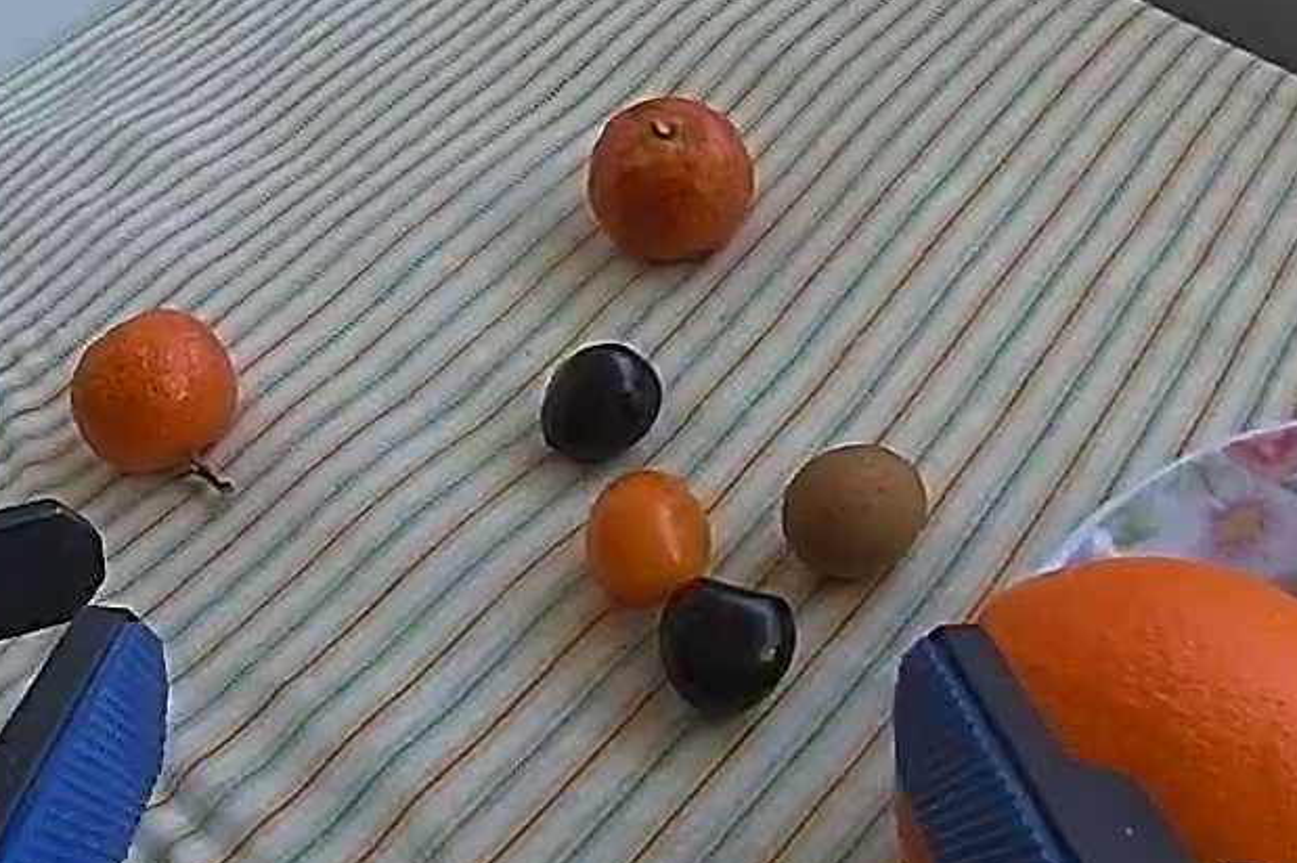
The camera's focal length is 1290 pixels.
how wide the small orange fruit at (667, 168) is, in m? 0.039 m
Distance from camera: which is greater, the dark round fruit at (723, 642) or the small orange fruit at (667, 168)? the small orange fruit
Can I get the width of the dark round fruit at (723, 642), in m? 0.023 m
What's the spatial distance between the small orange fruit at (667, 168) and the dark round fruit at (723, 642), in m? 0.118 m
